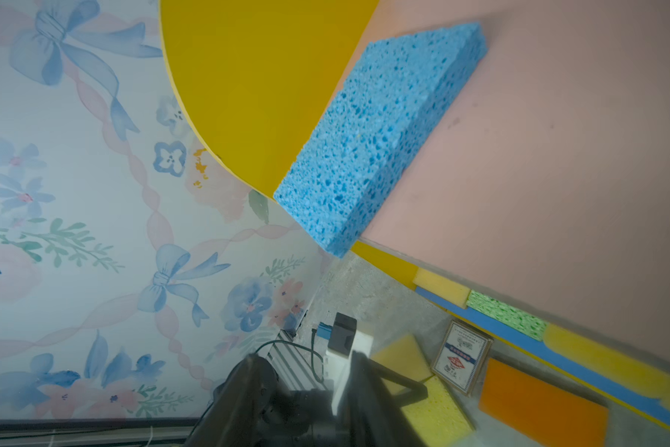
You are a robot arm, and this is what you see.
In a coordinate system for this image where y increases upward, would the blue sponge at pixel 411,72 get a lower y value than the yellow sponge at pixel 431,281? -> No
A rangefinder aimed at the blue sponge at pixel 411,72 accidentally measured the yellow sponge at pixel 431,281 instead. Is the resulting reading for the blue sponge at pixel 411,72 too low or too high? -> Too high
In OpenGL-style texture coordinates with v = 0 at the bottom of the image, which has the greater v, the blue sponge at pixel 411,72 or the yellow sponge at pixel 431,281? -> The blue sponge
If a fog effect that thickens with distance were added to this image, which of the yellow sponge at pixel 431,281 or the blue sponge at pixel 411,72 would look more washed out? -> The yellow sponge
